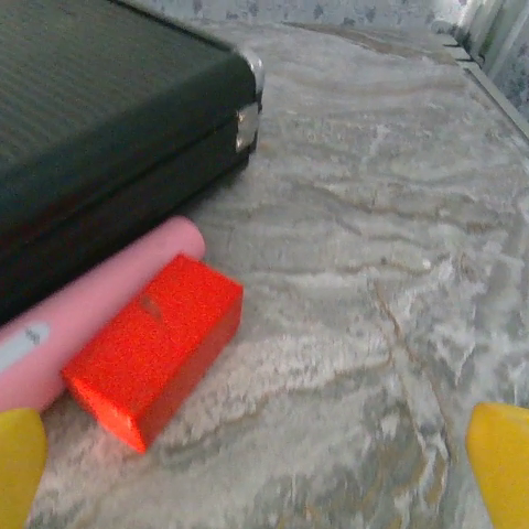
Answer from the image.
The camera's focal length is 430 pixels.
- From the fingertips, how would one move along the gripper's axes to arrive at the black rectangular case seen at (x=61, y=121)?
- 0.066 meters left, 0.054 meters up, 0.084 meters forward
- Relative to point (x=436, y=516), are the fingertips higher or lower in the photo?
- higher
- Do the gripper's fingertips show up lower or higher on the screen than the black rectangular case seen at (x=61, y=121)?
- lower
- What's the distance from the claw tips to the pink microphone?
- ~0.079 meters
